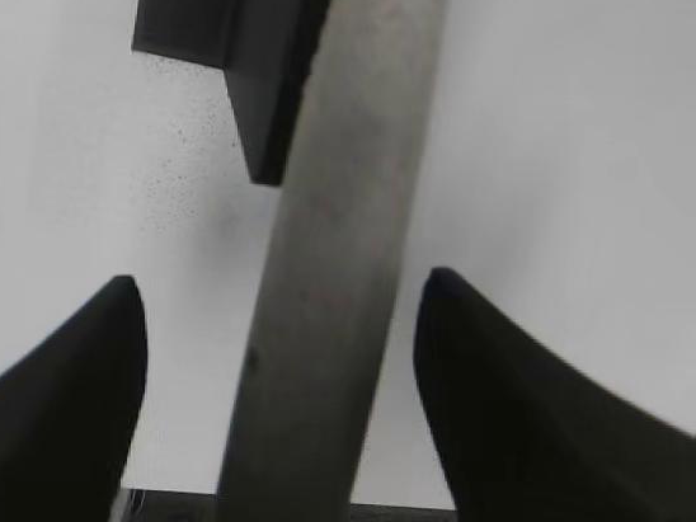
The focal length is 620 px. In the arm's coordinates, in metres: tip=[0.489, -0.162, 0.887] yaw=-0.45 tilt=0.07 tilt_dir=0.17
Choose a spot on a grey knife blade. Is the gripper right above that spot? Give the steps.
Grey knife blade: at (347, 230)
Going straight down, the gripper lands at: (286, 324)
Offset right in the picture ≈ 0.005 m
Offset up in the picture ≈ 0.036 m
Picture right, in the arm's axes = (cos(yaw), sin(yaw)) = (cos(-0.45), sin(-0.45)) = (0.900, -0.435)
Picture up, in the arm's axes = (-sin(yaw), cos(yaw)) = (0.435, 0.900)
Move = offset right × picture right + offset up × picture up = 0.005 × (0.900, -0.435) + 0.036 × (0.435, 0.900) = (0.020, 0.030) m
Goal = tip + move = (0.489, -0.162) + (0.020, 0.030) = (0.509, -0.132) m
Distance to move = √(0.020² + 0.030²) = 0.036 m
Lined up (within 0.02 m)? 0.036 ≥ 0.02, so no
